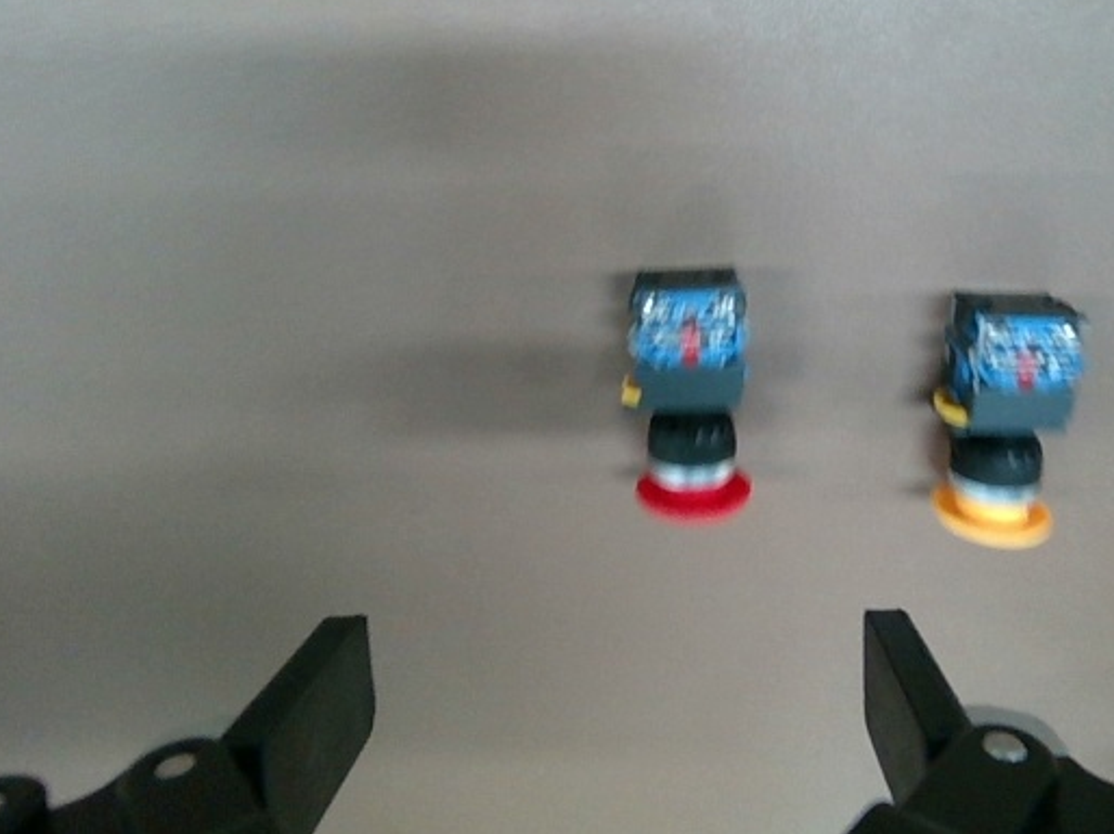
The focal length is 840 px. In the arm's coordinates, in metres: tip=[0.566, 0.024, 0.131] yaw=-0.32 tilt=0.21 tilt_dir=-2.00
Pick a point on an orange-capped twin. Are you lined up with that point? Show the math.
Orange-capped twin: at (1006, 419)
Spot straight below the gripper: (640, 411)
Error right in the picture: about 0.113 m
Error up in the picture: about -0.005 m
Picture right, in the arm's axes = (cos(yaw), sin(yaw)) = (cos(-0.32), sin(-0.32)) = (0.949, -0.315)
Picture up, in the arm's axes = (-sin(yaw), cos(yaw)) = (0.315, 0.949)
Move = error right * picture right + error up * picture up = 0.113 * (0.949, -0.315) + (-0.005) * (0.315, 0.949) = (0.106, -0.040) m
New position = tip + move = (0.566, 0.024) + (0.106, -0.040) = (0.672, -0.016) m
Length of the move = sqrt(0.106^2 + (-0.040)^2) = 0.113 m
Lined up (within 0.02 m)? 0.113 >= 0.02, so no
